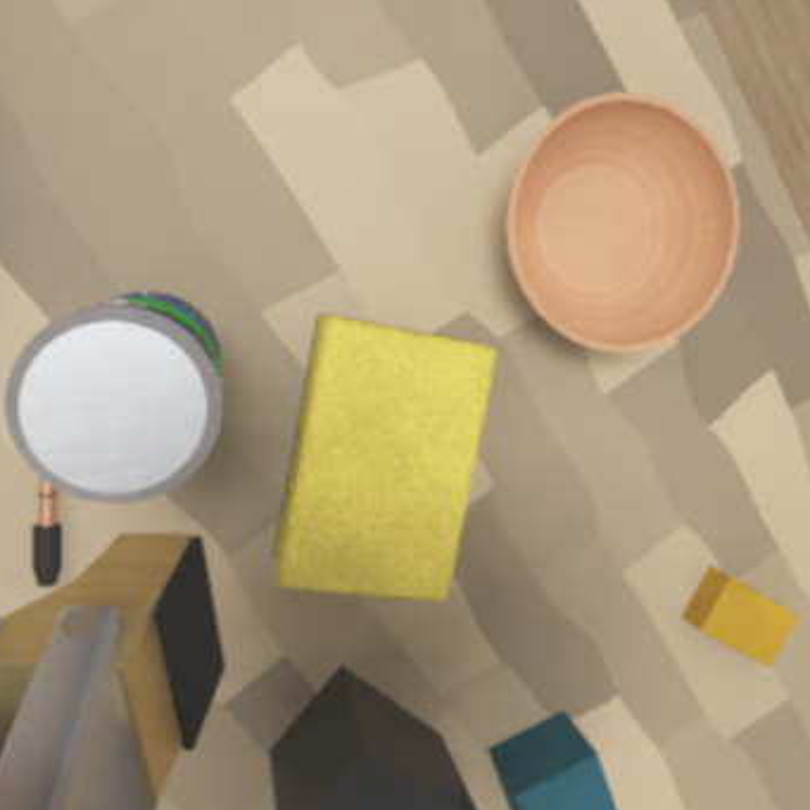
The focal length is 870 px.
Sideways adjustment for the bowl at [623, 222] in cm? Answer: Right by 4.6 cm
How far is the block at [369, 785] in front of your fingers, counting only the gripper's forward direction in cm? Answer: Roughly 13.0 cm
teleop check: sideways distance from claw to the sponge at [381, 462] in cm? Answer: Left by 5.8 cm
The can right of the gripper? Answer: No
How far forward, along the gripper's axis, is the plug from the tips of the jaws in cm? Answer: Roughly 18.1 cm
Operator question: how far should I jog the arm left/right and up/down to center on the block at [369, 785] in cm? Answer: Left by 5.8 cm; down by 20.2 cm
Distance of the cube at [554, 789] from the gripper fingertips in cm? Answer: Roughly 30.7 cm
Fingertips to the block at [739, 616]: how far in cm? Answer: Roughly 34.1 cm
